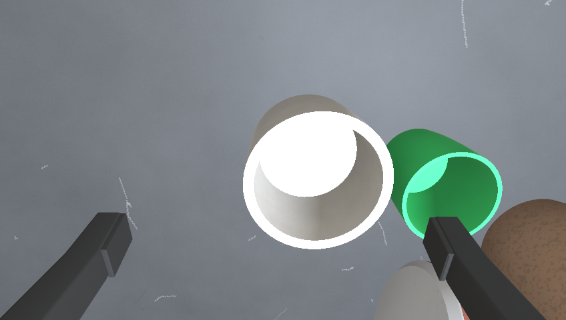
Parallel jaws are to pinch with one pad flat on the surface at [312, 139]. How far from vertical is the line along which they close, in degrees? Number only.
0
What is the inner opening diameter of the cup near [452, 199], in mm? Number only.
42
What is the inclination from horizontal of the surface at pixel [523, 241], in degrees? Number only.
82
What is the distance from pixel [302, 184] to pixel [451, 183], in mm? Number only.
81
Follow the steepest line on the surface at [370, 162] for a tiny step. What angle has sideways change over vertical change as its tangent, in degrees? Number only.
3
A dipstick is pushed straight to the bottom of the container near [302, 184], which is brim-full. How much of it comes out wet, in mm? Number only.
40
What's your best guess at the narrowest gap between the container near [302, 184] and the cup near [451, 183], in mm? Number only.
6
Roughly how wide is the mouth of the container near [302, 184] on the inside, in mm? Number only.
56
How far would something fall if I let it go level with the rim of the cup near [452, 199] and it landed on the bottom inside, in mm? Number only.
43
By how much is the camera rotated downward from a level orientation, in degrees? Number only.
68
